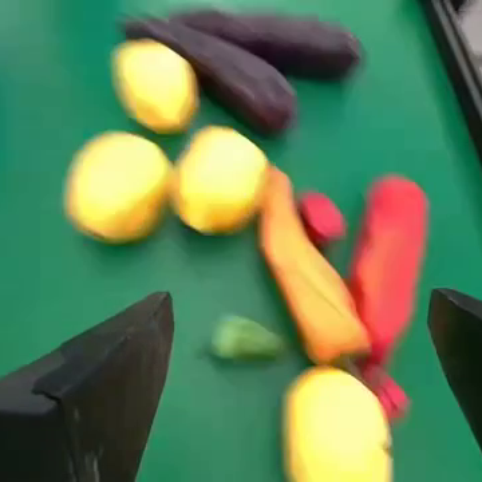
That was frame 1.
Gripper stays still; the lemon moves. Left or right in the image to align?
right
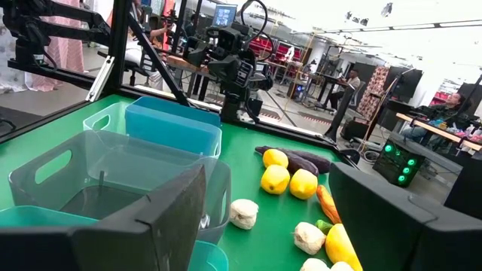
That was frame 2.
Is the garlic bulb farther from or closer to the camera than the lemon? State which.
closer
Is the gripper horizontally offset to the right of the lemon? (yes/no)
no
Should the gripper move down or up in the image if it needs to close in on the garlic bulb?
down
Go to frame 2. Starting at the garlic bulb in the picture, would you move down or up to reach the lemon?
up
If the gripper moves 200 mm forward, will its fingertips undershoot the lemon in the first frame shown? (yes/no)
no
